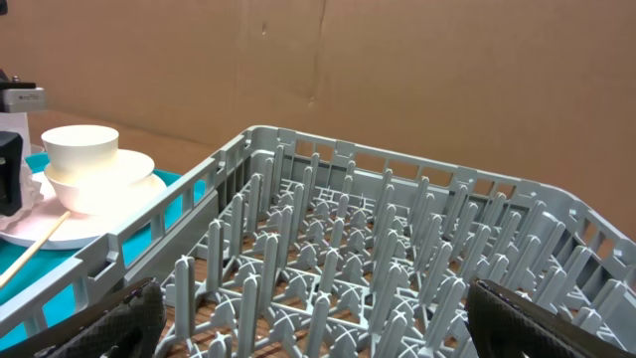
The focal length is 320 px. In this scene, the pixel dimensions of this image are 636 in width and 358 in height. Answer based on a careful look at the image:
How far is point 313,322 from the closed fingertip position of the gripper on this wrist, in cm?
14.8

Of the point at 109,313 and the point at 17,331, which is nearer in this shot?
the point at 109,313

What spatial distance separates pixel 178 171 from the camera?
1.808ft

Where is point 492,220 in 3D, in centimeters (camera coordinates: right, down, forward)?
(25.9, 6.2, 47.0)

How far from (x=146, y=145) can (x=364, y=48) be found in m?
0.446

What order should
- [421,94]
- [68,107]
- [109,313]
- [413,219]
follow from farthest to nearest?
[68,107] → [421,94] → [413,219] → [109,313]

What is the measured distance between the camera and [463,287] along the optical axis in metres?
0.258

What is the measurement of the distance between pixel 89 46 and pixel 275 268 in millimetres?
659

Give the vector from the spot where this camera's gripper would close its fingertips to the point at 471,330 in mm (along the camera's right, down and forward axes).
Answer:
(46, 10, -1)

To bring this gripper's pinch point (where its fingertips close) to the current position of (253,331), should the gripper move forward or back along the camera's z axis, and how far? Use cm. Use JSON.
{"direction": "forward", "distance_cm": 14.8}

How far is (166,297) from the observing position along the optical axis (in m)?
0.290

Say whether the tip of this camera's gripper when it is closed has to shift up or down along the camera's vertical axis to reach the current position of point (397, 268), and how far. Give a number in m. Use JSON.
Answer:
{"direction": "down", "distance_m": 0.038}

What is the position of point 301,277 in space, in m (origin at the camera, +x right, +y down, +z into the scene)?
(-0.013, 0.100, 0.322)

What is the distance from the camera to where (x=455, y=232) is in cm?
45.9

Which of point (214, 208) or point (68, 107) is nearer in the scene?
point (214, 208)

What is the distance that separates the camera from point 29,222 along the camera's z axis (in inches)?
13.43

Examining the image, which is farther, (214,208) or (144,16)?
(144,16)

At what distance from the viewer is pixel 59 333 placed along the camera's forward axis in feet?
0.201

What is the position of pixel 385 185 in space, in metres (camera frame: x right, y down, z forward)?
(0.107, 0.012, 0.493)

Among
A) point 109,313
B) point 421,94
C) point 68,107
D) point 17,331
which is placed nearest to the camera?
point 109,313

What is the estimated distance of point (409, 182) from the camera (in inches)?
19.55

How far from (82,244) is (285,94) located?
386 millimetres

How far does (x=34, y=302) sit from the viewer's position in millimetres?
177

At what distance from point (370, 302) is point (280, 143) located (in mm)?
280

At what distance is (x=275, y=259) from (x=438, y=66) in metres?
0.411

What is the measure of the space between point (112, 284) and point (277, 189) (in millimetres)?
284

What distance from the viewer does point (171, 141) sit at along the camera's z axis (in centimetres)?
66.3
